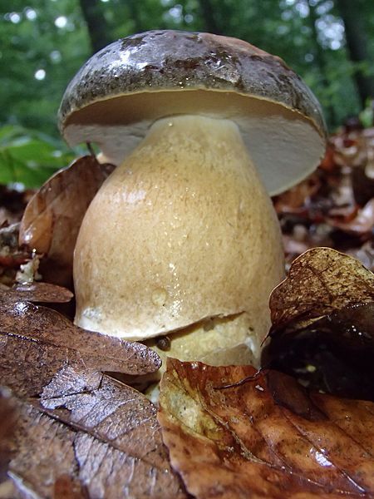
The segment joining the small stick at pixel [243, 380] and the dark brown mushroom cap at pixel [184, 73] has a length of 4 inches.
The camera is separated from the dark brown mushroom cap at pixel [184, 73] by 9 inches.
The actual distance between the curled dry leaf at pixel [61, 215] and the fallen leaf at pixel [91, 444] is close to 5 inches.
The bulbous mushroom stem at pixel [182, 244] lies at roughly 10 inches from the camera.
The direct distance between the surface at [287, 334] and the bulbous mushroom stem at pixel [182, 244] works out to 2 inches.
